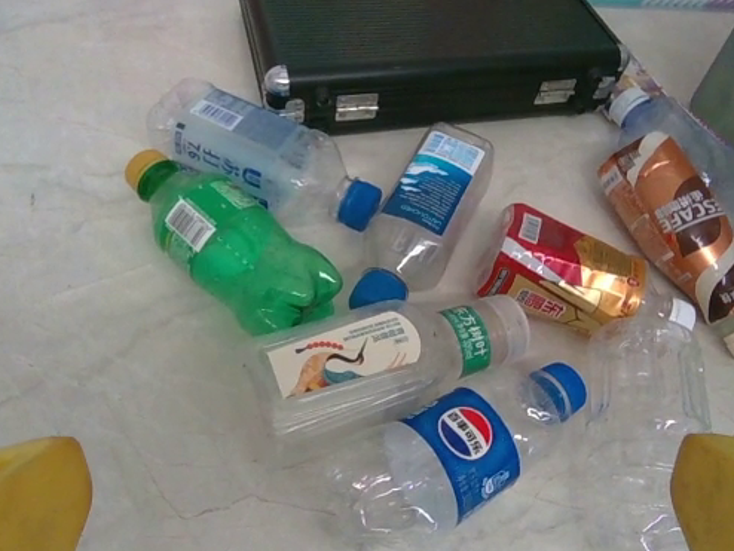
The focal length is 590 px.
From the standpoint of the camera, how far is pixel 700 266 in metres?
0.38

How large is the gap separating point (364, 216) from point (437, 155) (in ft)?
0.21

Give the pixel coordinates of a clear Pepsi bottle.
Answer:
(480,447)

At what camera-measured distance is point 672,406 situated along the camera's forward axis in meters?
0.31

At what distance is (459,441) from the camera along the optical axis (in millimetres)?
275

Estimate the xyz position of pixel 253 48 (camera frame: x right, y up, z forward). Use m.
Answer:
(-0.090, 0.180, 0.453)

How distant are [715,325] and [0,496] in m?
0.42

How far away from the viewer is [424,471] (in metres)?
0.27

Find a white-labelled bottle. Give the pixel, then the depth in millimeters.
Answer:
(376, 358), 294 millimeters

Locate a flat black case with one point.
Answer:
(421, 24)

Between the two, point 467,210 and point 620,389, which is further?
point 467,210

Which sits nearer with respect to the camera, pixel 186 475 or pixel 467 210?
pixel 186 475

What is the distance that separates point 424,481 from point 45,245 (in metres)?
0.28

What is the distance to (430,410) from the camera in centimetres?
29.2

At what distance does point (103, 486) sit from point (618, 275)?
1.008 feet

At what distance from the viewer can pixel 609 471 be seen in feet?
1.04

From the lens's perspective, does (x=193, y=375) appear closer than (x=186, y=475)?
No

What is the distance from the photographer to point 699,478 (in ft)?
0.29

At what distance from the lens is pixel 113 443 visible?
31.5 centimetres

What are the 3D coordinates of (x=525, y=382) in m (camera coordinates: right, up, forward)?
(0.085, -0.057, 0.315)
